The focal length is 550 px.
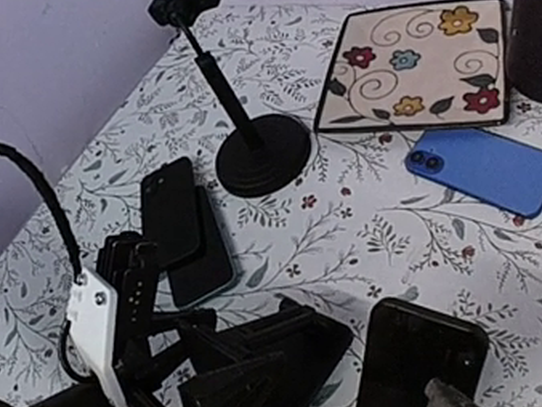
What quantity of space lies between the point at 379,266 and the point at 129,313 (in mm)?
266

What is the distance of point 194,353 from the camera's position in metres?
0.362

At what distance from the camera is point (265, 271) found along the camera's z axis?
0.522 meters

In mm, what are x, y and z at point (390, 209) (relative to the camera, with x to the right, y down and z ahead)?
(113, 6, 510)

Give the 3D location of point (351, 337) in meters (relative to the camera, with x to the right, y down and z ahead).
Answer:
(0.064, 0.103, 0.413)

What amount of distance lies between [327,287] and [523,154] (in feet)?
0.719

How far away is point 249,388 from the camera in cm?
32.1

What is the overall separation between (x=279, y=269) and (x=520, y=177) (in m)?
0.240

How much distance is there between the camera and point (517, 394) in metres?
0.363

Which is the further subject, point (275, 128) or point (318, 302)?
point (275, 128)

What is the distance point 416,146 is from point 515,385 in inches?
9.99

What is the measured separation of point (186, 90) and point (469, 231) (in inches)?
18.19

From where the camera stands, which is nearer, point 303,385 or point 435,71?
point 303,385

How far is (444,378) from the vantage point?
0.288 metres

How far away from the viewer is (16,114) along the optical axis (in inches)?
29.52

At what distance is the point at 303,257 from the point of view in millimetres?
515

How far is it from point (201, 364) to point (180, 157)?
1.111 feet

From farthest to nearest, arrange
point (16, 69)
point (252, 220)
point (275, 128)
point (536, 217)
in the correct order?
point (16, 69) → point (275, 128) → point (252, 220) → point (536, 217)

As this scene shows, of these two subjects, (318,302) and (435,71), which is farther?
(435,71)

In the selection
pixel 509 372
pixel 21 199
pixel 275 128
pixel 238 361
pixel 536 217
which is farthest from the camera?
pixel 21 199

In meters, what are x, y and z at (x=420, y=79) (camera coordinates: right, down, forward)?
(0.168, -0.133, 0.581)

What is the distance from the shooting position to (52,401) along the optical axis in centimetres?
27.7

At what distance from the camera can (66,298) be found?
1.970 feet
